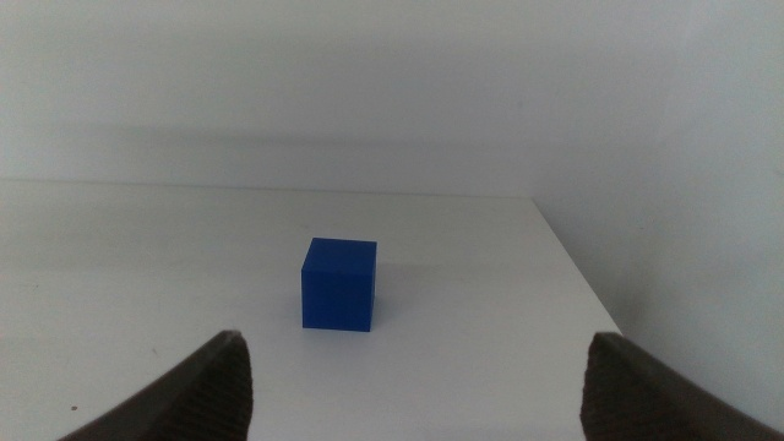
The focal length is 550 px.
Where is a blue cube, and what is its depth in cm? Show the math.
Location: (338, 268)
Edge pixels: (335, 328), (340, 240)
Span in the image = sqrt((340 - 335)^2 + (328 - 240)^2) = 88 px
Physical span ≈ 6.7 cm
Distance from the camera = focal length * physical span / span in the image = 550 * 6.7 / 88 = 41.9 cm
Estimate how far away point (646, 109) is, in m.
0.642
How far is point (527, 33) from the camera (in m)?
0.598
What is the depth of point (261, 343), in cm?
39.4
